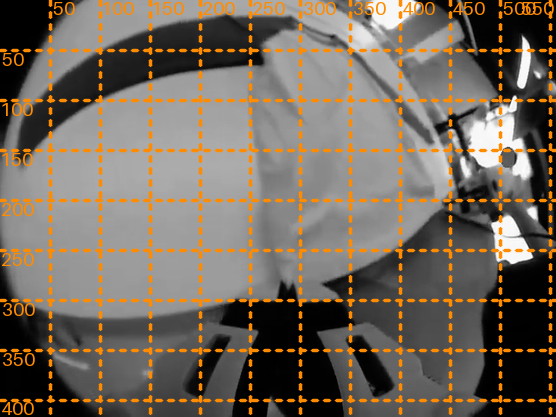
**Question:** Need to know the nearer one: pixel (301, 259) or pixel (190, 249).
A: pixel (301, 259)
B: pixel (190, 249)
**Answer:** B

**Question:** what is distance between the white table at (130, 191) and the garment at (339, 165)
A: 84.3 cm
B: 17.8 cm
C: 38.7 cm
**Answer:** B

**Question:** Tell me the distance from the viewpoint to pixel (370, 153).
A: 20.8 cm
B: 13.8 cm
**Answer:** A

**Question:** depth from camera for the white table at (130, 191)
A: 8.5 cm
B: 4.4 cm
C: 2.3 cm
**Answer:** A

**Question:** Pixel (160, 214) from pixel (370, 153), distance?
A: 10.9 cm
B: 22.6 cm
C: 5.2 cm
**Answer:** B

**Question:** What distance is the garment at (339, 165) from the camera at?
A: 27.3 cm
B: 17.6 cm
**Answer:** B

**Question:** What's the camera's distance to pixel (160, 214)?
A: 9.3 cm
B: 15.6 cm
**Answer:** A

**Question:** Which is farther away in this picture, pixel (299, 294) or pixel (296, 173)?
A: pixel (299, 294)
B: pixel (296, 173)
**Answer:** B

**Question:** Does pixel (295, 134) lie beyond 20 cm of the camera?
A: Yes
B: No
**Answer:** B

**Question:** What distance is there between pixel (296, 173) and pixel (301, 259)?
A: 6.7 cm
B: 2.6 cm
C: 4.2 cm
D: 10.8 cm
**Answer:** A

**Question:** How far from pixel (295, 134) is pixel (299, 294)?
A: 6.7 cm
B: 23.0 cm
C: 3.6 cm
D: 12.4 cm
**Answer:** D

